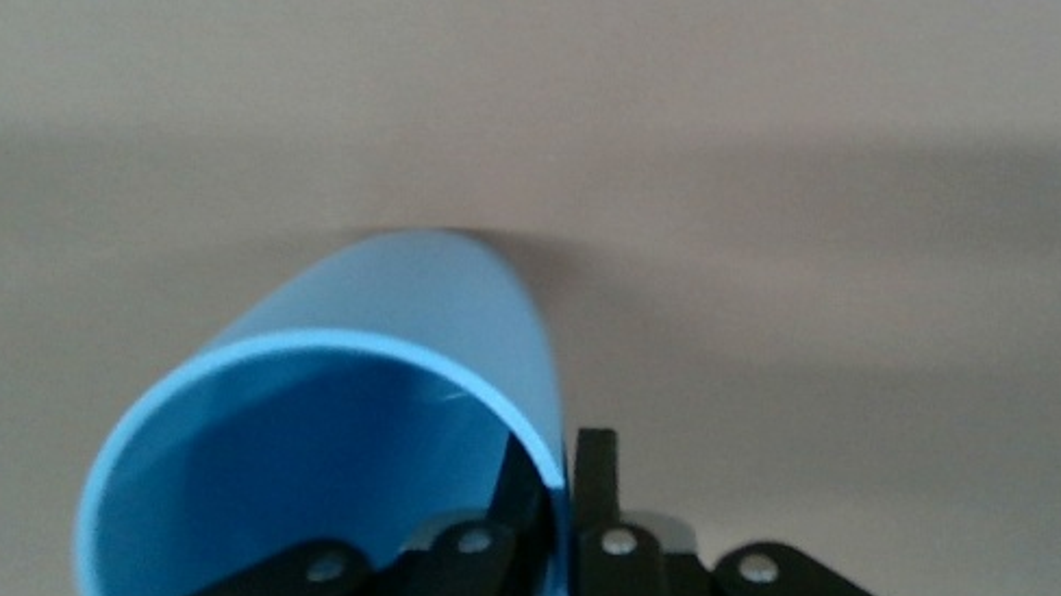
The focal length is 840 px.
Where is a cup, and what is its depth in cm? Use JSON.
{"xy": [318, 466], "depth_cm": 19.0}
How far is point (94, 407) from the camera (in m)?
0.245
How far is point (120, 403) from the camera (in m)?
0.244
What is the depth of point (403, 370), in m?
0.232
